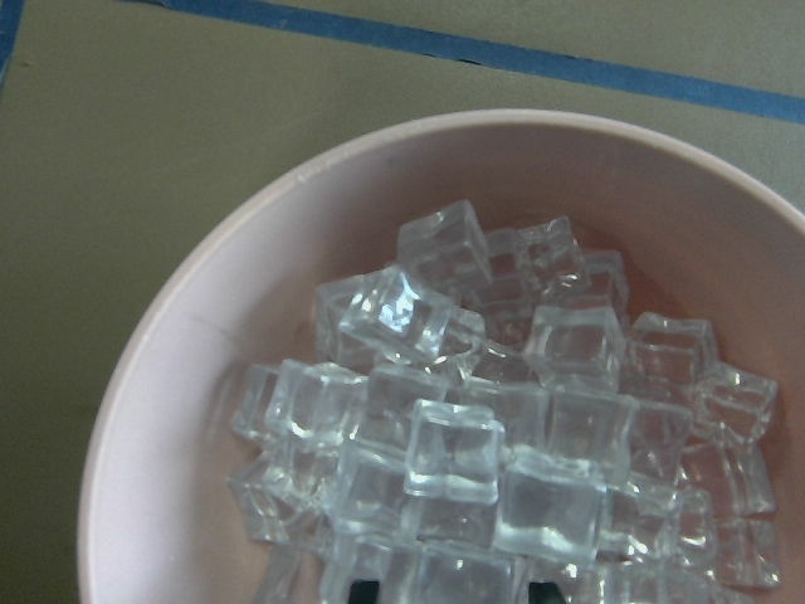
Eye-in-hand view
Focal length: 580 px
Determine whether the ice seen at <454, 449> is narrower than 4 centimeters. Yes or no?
Yes
